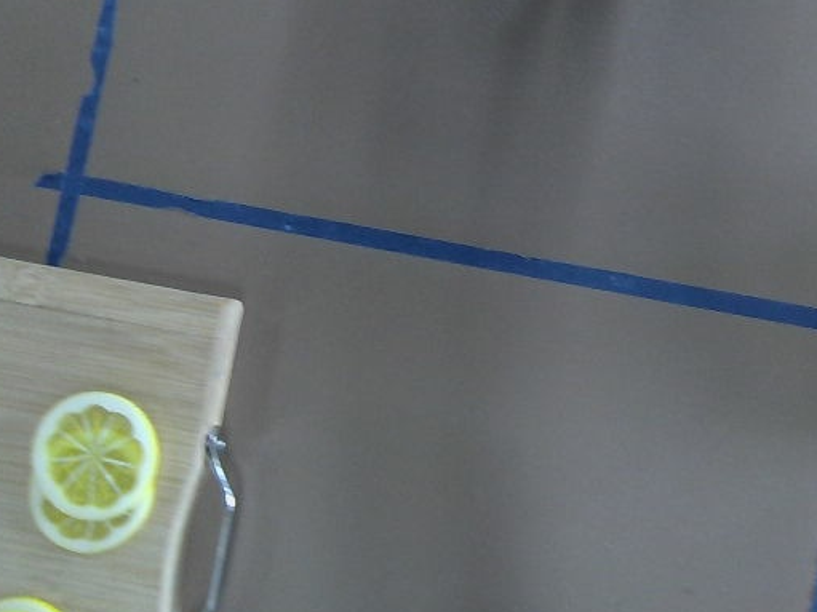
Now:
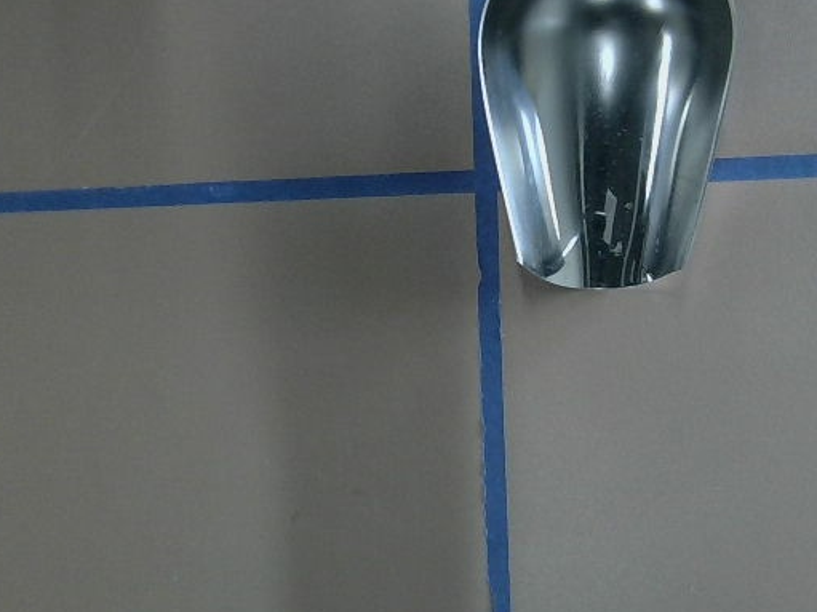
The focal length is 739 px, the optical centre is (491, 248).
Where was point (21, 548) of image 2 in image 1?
[342, 577]
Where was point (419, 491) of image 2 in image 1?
[750, 601]
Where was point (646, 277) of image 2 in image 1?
out of view
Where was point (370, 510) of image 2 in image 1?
[699, 610]
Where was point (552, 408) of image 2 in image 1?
out of view
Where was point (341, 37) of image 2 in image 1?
[765, 168]
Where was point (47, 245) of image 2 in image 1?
[438, 293]
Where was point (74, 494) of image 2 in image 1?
[409, 535]
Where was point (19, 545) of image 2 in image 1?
[341, 574]
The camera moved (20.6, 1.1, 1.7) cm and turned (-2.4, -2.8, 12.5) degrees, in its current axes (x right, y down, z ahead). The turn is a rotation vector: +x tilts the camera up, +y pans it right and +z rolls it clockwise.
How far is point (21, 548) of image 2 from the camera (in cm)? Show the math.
Match in image 1: (342, 577)
Lens distortion: small
Corrected for the turn = (342, 577) rotated by (2.4, 2.8, -12.5) degrees = (451, 559)
Shift in x = 451 - 21 = 430 px
Pixels from centre = 451 - 491 = -40 px
Depth = (focal length · move right - pixels from centre · move ahead) / shift = (739 · 20.6 - (-40) · 1.7) / 430 = (15223.4 - (-68)) / 430 = 15291.4 / 430 = 35.6 cm
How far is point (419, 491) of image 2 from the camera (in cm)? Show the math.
Match in image 1: (750, 601)
Lens distortion: small
Corrected for the turn = (750, 601) rotated by (2.4, 2.8, -12.5) degrees = (854, 503)
Shift in x = 854 - 419 = 435 px
Pixels from centre = 854 - 491 = 363 px
Depth = (focal length · move right - pixels from centre · move ahead) / shift = (739 · 20.6 - 363 · 1.7) / 435 = (15223.4 - 617.1) / 435 = 14606.3 / 435 = 33.6 cm
